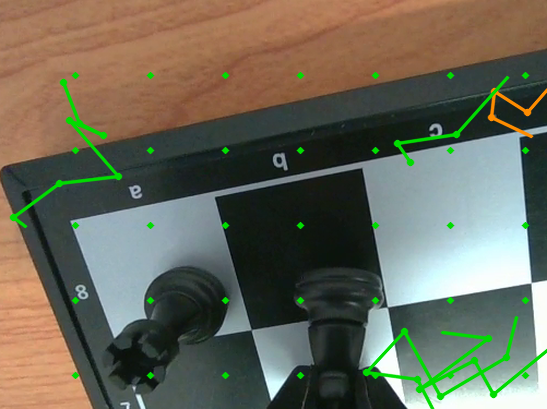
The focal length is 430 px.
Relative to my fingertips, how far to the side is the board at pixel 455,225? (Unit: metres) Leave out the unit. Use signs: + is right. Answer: 0.024
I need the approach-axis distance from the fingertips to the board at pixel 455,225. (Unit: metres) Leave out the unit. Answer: 0.011
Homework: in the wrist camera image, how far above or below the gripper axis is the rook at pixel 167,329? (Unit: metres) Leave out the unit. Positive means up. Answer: 0.025
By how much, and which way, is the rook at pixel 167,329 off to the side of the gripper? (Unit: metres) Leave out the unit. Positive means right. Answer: -0.030
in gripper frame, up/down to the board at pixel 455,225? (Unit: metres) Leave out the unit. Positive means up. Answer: 0.036
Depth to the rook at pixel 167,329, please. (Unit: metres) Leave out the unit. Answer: 0.075
